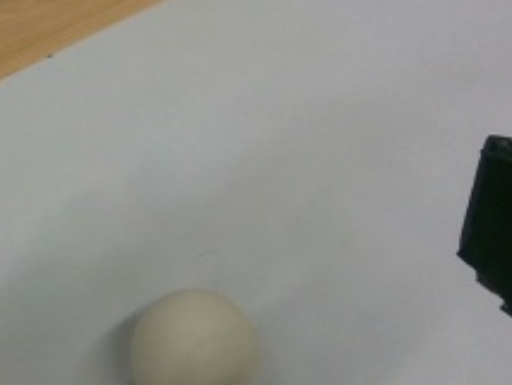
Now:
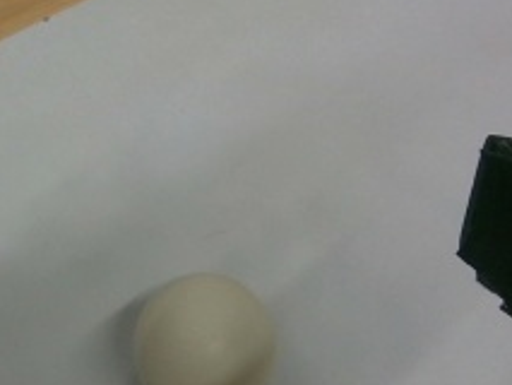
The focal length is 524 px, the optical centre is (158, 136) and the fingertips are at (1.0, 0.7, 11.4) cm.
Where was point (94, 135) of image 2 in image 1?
[95, 164]
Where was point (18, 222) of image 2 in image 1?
[20, 244]
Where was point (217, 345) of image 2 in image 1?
[204, 354]
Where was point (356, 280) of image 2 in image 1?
[344, 293]
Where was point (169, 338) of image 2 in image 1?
[161, 348]
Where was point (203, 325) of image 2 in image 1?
[191, 336]
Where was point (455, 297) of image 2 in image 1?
[443, 305]
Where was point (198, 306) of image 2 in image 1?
[186, 318]
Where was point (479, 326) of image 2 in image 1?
[467, 333]
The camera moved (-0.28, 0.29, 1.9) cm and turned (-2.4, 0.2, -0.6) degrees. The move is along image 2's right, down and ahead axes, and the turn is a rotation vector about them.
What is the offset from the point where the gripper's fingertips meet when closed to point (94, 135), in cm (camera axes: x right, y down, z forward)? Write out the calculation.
Match in image 1: (95, 164)
Lens distortion: small
With the camera's turn undone = (95, 164) rotated by (2.4, -0.2, 0.6) degrees = (93, 141)
Parallax in y = 141 - 135 = 6 px, too small to triangulate
Depth by eye ≈ 21.7 cm
Right of the camera = (x - centre x) · depth / focal length = (94 - 158) · 21.7 / 524 = -2.7 cm
Down from the camera = (y - centre y) · depth / focal length = (135 - 136) · 21.7 / 524 = 0.0 cm
Offset = (right, down, depth) - fingertips = (-2.7, 0.0, 21.7) - (1.0, 0.7, 11.4) = (-3.7, -0.7, 10.3) cm
Between the fingers? no
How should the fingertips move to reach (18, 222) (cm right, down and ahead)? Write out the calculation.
Match in image 1: (20, 244)
Lens distortion: small
With the camera's turn undone = (20, 244) rotated by (2.4, -0.2, 0.6) degrees = (18, 220)
Parallax in y = 220 - 222 = -2 px, too small to triangulate
Depth by eye ≈ 19.3 cm
Right of the camera = (x - centre x) · depth / focal length = (18 - 158) · 19.3 / 524 = -5.2 cm
Down from the camera = (y - centre y) · depth / focal length = (222 - 136) · 19.3 / 524 = 3.2 cm
Offset = (right, down, depth) - fingertips = (-5.2, 3.2, 19.3) - (1.0, 0.7, 11.4) = (-6.2, 2.5, 7.9) cm
Between the fingers? no
